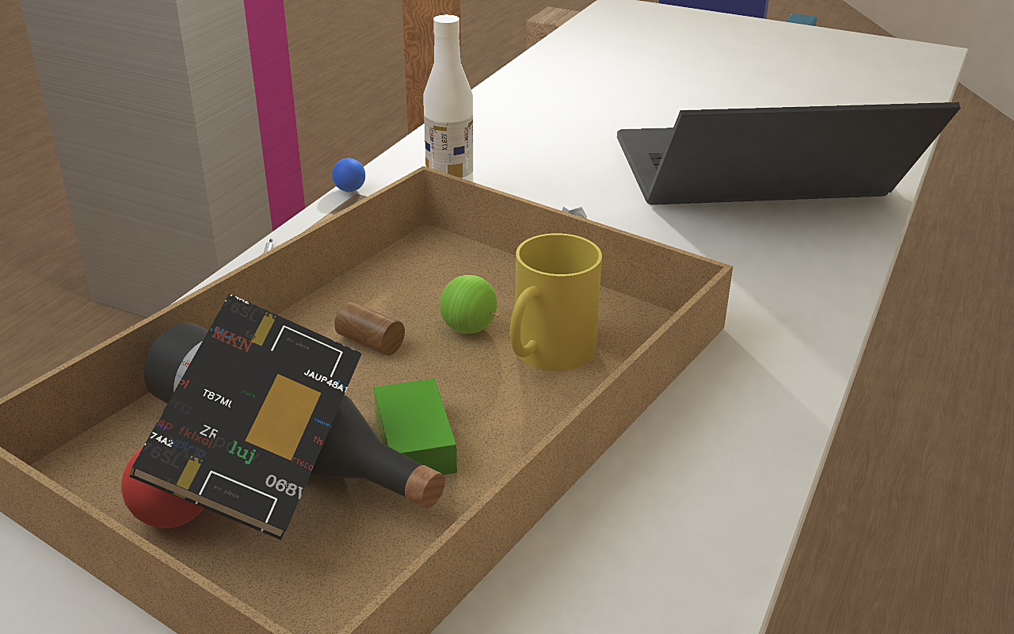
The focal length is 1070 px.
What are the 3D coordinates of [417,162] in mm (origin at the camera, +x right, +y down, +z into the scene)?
(-122, -210, 1450)

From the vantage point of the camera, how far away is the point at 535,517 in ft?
2.839

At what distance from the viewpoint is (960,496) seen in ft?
6.811

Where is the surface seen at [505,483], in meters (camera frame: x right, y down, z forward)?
(-0.001, 0.125, 0.801)

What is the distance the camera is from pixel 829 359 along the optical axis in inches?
42.19

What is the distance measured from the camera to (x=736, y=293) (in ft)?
3.856

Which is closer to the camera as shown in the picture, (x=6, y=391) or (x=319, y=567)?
(x=319, y=567)

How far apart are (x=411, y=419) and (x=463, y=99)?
490 millimetres

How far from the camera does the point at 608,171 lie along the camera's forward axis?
1433mm

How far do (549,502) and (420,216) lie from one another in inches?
19.91

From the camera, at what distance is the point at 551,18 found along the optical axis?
2.352 meters

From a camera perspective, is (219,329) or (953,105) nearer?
(219,329)

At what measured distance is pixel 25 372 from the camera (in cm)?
238.5

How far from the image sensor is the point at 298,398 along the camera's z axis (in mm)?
849

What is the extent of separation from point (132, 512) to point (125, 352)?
0.625ft

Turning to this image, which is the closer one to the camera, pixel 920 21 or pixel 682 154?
pixel 682 154

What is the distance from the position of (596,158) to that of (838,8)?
3694 mm
